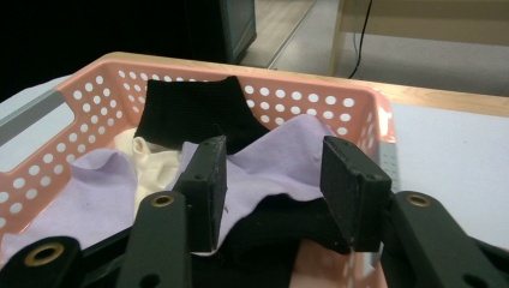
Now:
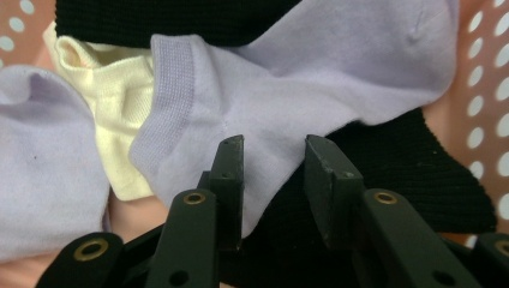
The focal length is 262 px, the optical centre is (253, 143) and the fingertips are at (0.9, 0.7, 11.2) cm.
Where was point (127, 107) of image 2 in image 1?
[161, 176]
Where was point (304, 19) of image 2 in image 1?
[265, 145]
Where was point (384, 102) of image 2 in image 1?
[308, 192]
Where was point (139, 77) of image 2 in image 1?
[173, 161]
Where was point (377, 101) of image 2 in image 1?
[304, 191]
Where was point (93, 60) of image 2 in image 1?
[148, 150]
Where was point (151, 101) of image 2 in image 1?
[175, 175]
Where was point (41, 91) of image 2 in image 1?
[110, 164]
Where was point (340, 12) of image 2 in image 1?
[283, 143]
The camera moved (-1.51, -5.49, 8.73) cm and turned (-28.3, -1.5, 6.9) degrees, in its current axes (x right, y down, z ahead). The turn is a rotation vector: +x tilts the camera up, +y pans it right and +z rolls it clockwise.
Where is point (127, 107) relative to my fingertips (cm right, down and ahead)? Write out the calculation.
Match in image 1: (161, 176)
Lens distortion: small
Corrected for the turn = (161, 176) rotated by (28.3, 1.5, -6.9) degrees = (161, 54)
Parallax in y = 54 - 107 = -53 px
Pixels from centre = 54 - 143 = -89 px
Depth = (focal length × move down - pixels from centre × move ahead) / parallax = (262 × (-5.49) - (-89) × 8.73) / (-53) = (-1438.38 - (-776.97)) / (-53) = -661.41 / (-53) = 12.5 cm
Right of the camera = (x - centre x) × depth / focal length = (127 - 253) × 12.5 / 262 = -6.0 cm
Down from the camera = (y - centre y) × depth / focal length = (107 - 143) × 12.5 / 262 = -1.7 cm
Offset = (right, down, depth) - fingertips = (-6.0, -1.7, 12.5) - (0.9, 0.7, 11.2) = (-6.9, -2.4, 1.3) cm
Is that point where the fingertips would close? no
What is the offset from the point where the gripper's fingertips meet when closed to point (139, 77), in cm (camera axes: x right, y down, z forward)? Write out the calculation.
Match in image 1: (173, 161)
Lens distortion: small
Corrected for the turn = (173, 161) rotated by (28.3, 1.5, -6.9) degrees = (169, 36)
Parallax in y = 36 - 77 = -41 px
Pixels from centre = 36 - 143 = -107 px
Depth = (focal length × move down - pixels from centre × move ahead) / parallax = (262 × (-5.49) - (-107) × 8.73) / (-41) = (-1438.38 - (-934.11)) / (-41) = -504.27 / (-41) = 12.3 cm
Right of the camera = (x - centre x) × depth / focal length = (139 - 253) × 12.3 / 262 = -5.4 cm
Down from the camera = (y - centre y) × depth / focal length = (77 - 143) × 12.3 / 262 = -3.1 cm
Offset = (right, down, depth) - fingertips = (-5.4, -3.1, 12.3) - (0.9, 0.7, 11.2) = (-6.3, -3.8, 1.1) cm
Is that point where the fingertips would close? no
